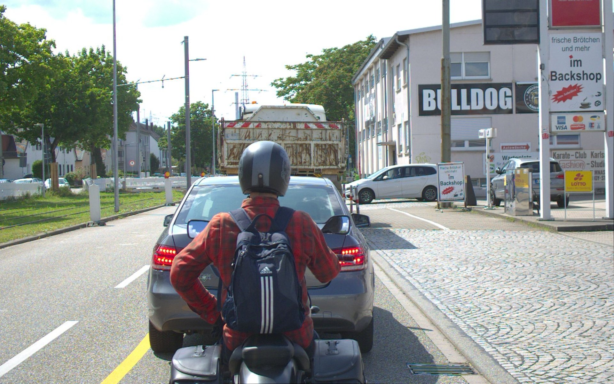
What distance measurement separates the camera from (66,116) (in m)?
74.3

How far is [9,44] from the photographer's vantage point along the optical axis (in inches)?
2226

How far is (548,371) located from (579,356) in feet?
1.90

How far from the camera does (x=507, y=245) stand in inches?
791

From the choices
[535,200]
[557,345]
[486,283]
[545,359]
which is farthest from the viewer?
[535,200]

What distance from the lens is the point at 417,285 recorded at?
1433 cm

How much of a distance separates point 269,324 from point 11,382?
13.5 feet

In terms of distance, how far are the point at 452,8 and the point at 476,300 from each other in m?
25.3

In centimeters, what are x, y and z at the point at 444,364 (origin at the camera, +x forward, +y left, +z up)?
(884, -112, -142)

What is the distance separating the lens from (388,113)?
67.2 metres

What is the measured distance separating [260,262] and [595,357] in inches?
188

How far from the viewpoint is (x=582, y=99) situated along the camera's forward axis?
84.0 ft

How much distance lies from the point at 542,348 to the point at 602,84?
17.5m

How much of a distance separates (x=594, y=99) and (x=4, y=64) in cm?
3893

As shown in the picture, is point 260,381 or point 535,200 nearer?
point 260,381

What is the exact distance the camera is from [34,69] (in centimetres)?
5834

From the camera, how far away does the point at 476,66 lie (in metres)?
49.8

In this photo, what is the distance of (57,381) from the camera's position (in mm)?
7986

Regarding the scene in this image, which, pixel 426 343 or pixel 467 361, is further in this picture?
pixel 426 343

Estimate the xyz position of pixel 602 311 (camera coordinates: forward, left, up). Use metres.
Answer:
(11.04, -3.00, -1.24)

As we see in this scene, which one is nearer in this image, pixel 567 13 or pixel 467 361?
pixel 467 361

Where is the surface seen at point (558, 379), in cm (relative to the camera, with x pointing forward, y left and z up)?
(786, -182, -136)

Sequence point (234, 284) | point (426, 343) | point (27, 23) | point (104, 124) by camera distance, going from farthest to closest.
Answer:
point (104, 124) → point (27, 23) → point (426, 343) → point (234, 284)
